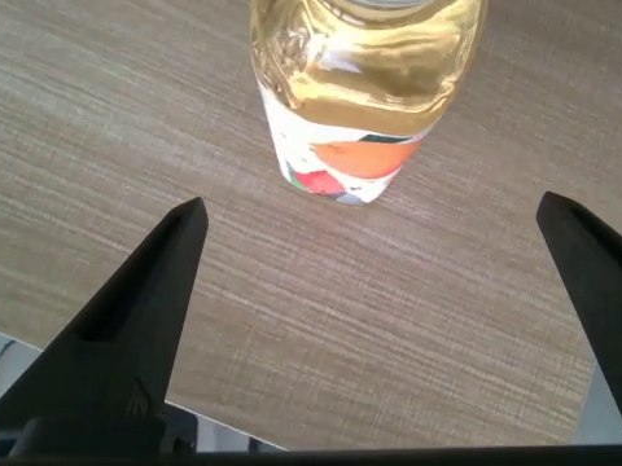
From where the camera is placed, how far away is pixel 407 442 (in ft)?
0.696

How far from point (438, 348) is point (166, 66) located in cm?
21.4

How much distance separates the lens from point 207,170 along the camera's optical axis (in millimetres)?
232

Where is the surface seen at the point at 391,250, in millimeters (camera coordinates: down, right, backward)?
(9, 44, -225)

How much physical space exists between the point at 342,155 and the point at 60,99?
184 mm

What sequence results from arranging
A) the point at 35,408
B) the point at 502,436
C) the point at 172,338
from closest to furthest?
the point at 35,408 → the point at 172,338 → the point at 502,436

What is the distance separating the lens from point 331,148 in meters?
0.133

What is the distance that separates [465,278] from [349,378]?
81mm

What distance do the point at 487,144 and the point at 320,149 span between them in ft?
0.457

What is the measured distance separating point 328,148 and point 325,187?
5.8 cm

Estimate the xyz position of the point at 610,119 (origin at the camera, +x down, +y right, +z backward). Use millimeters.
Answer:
(-66, 176, -235)

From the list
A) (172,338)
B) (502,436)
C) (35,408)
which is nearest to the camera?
(35,408)

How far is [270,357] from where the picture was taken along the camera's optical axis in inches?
8.53

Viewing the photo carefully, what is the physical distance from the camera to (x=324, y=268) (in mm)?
223

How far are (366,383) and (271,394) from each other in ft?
0.157

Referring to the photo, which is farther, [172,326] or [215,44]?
[215,44]

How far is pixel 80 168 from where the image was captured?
0.761 ft

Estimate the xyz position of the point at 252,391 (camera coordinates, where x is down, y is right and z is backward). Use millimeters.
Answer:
(79, -29, -214)

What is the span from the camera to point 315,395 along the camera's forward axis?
8.42 inches

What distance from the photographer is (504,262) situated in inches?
8.81

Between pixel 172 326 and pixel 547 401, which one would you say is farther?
pixel 547 401

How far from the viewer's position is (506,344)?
8.55 inches
